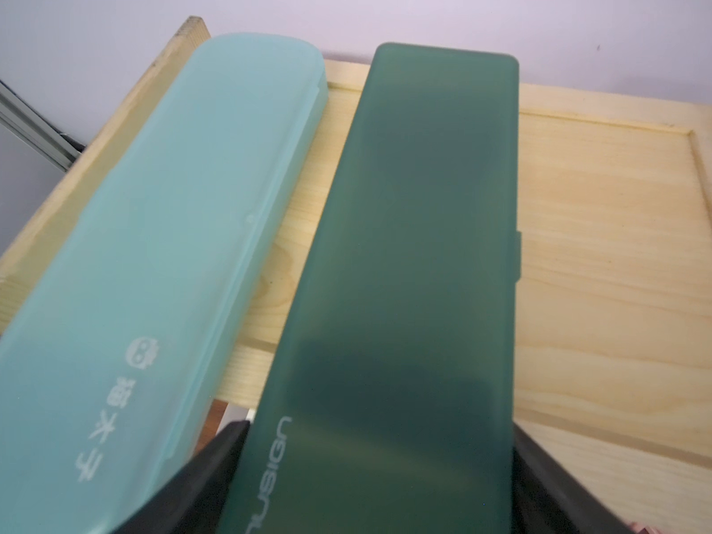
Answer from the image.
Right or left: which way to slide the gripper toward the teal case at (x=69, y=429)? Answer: Left
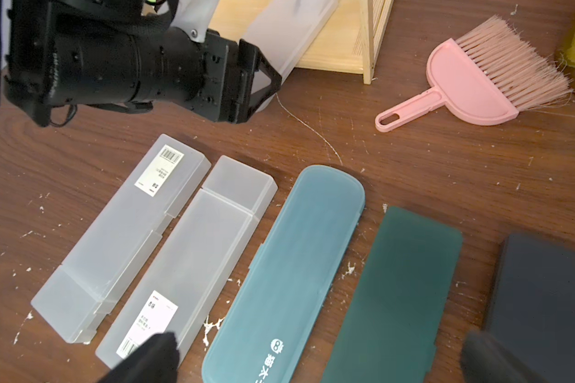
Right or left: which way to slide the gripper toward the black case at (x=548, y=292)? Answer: Right
